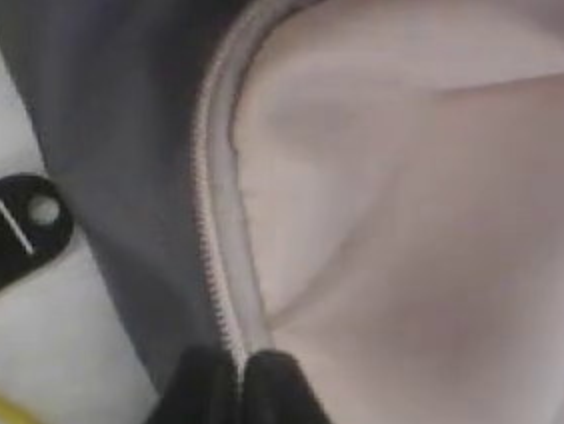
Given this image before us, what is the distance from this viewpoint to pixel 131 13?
0.200 meters

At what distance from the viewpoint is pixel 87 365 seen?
0.754 ft

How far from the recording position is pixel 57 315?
0.224 metres

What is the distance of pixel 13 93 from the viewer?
0.693 feet

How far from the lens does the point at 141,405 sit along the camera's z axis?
237 millimetres

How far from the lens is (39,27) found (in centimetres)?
19.6

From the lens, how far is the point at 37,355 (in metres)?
0.225

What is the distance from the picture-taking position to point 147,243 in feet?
0.701

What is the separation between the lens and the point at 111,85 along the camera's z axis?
0.203 meters
